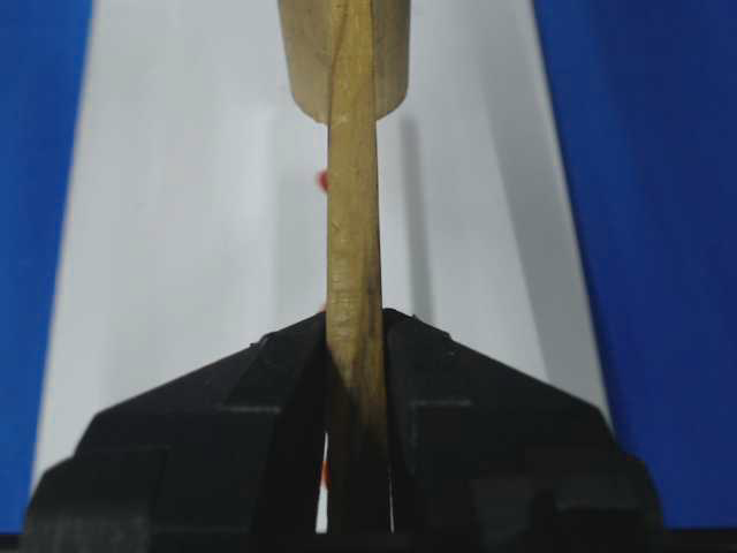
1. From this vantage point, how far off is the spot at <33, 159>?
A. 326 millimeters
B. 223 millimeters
A.
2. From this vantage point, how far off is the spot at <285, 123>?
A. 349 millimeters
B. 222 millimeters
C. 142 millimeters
A.
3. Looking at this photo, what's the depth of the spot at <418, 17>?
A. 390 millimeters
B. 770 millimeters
A.
